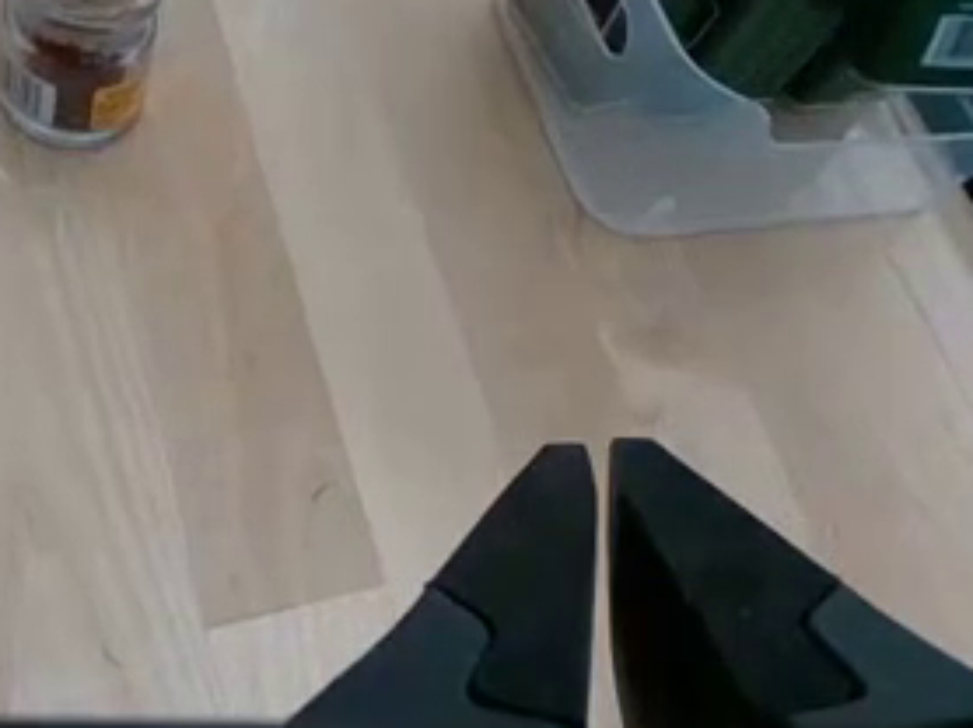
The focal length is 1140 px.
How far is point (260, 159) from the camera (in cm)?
35.3
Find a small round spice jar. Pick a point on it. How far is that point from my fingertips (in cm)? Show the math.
Where the fingertips would meet: pixel (597, 480), depth ≈ 10.9 cm
Small round spice jar: pixel (78, 33), depth ≈ 29.4 cm
Forward = object depth - fingertip depth = 29.4 - 10.9 = 18.5 cm
Right of the fingertips ≈ -11.7 cm
Down from the fingertips ≈ -8.5 cm
Distance = √(forward² + right² + down²) = √(18.5² + (-11.7)² + (-8.5)²) = 23.5 cm
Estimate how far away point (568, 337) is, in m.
0.362
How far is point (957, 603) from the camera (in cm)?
36.5
